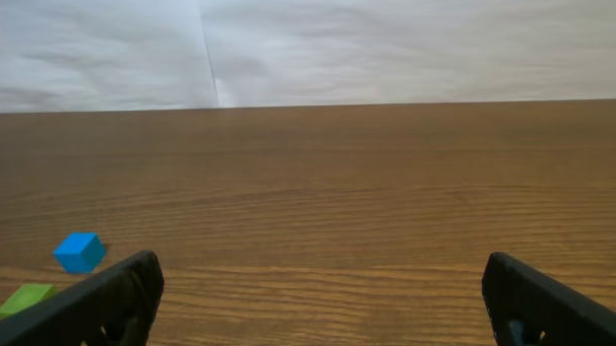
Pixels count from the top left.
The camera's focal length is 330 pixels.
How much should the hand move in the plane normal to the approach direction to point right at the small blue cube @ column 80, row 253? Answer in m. The gripper should go 0.226 m left and 0.141 m down.
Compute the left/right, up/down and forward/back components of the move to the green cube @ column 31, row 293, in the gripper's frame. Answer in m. Measured from the fingertips in the gripper's frame, the green cube @ column 31, row 293 lies 0.233 m left, 0.139 m down and 0.106 m forward.
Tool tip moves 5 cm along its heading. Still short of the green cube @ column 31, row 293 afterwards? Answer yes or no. Yes
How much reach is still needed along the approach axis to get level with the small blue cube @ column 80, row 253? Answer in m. 0.153 m in the pointing direction.
